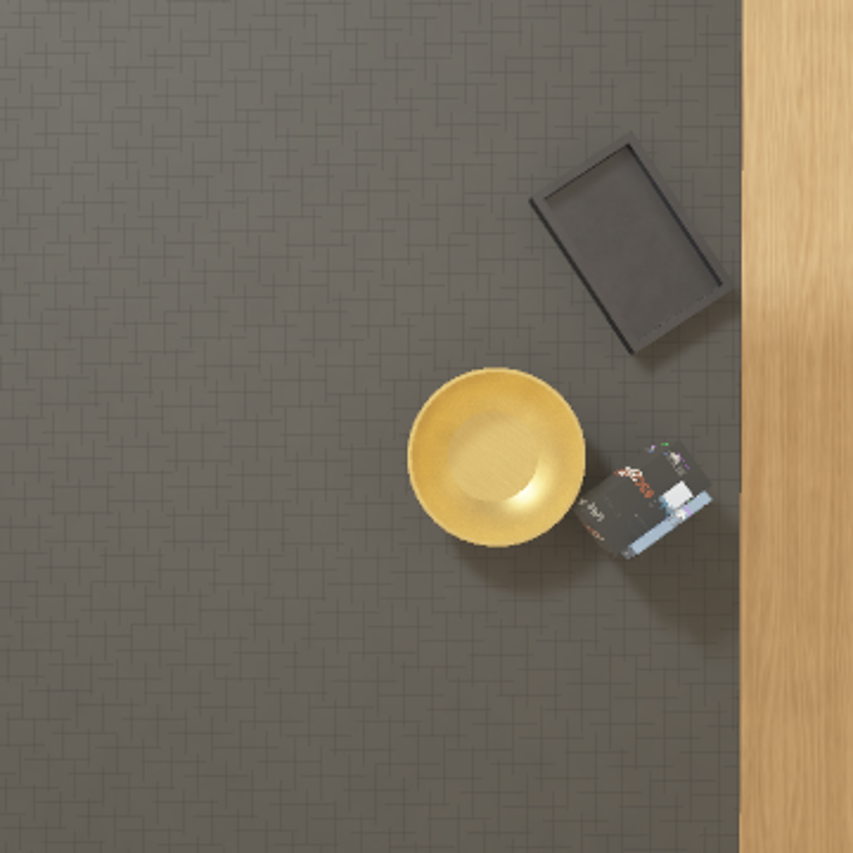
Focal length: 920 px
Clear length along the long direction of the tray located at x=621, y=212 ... 5 in
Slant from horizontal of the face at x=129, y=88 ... 0 degrees
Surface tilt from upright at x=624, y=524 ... 90 degrees
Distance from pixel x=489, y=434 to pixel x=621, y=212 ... 8 in
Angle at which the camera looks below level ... 89 degrees
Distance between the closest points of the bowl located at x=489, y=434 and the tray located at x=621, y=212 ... 3 in
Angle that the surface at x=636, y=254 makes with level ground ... 0 degrees
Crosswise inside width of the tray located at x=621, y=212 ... 3 in
